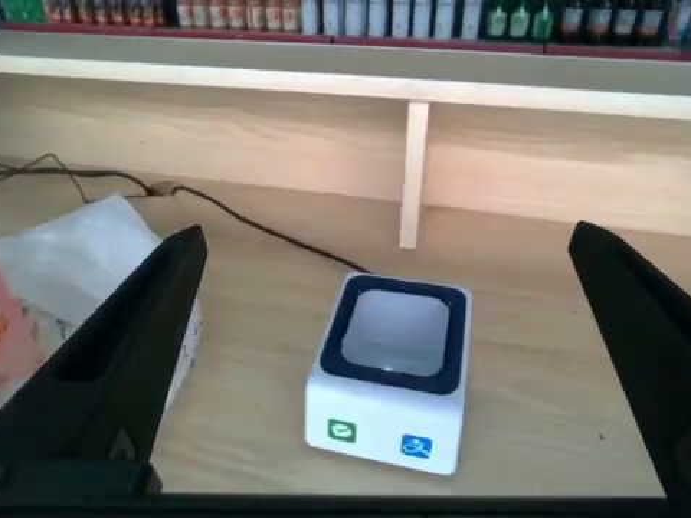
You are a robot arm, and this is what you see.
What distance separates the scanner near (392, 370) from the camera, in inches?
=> about 11.2 inches
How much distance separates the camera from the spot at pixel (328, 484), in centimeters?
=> about 28.5 centimeters
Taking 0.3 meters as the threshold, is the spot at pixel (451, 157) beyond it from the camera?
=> yes
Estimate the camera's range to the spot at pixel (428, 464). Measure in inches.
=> about 10.9 inches
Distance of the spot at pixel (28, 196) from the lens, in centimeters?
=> about 60.2 centimeters
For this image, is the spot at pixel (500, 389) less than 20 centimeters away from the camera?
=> no
